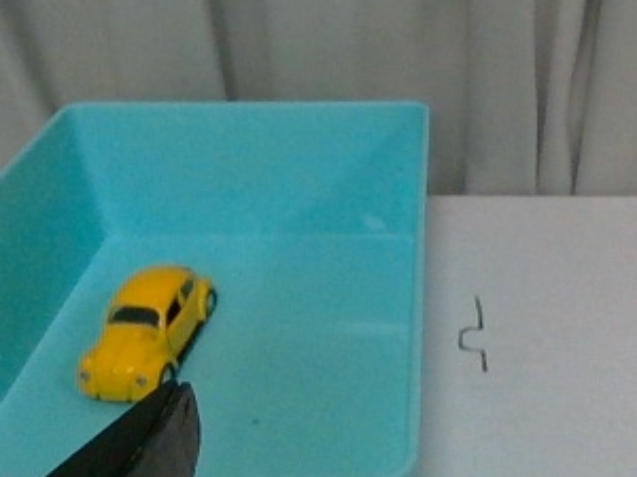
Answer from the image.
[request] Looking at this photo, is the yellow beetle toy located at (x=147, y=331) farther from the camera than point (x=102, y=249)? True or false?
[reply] False.
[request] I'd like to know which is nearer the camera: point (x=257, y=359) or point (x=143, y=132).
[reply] Of point (x=257, y=359) and point (x=143, y=132), the one in front from the camera's view is point (x=257, y=359).
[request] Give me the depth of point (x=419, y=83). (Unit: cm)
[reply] The estimated depth of point (x=419, y=83) from the camera is 56.5 cm.
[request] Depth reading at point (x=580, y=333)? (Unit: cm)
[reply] Relative to the camera, point (x=580, y=333) sits at a depth of 50.3 cm.
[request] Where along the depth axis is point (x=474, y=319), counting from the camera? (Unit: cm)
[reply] Looking through the camera, point (x=474, y=319) is about 52.2 cm away.
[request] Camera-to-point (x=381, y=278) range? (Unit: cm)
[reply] Point (x=381, y=278) is at a depth of 54.8 cm.
